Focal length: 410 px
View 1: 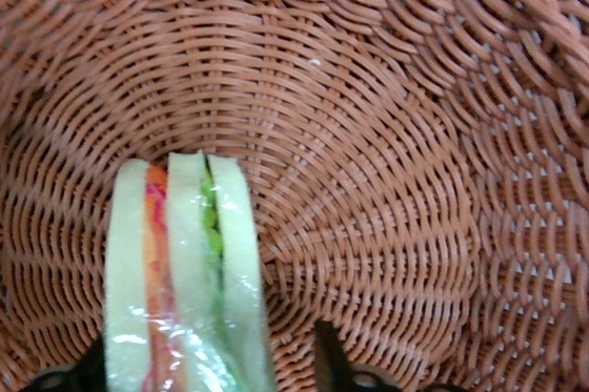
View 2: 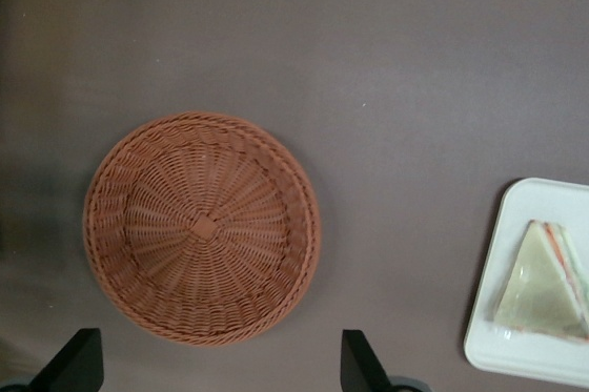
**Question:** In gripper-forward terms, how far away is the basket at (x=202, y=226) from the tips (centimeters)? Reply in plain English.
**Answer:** Ignoring sideways offset, the basket at (x=202, y=226) is ahead of the fingertips along the gripper's pointing direction by 37.7 cm.

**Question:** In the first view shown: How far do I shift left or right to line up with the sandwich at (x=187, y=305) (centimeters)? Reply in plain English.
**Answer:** Centering the tool tip on the sandwich at (x=187, y=305) calls for a sideways translation of 0.9 cm to the left.

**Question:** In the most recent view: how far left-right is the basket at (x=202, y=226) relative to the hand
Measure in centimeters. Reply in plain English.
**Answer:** The sideways correction needed to align the end effector with the basket at (x=202, y=226) is 5.6 cm to the left.

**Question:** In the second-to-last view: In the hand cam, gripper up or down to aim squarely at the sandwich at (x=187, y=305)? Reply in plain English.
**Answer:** In the camera picture, the jaws need to travel toward the sandwich at (x=187, y=305) by going up.

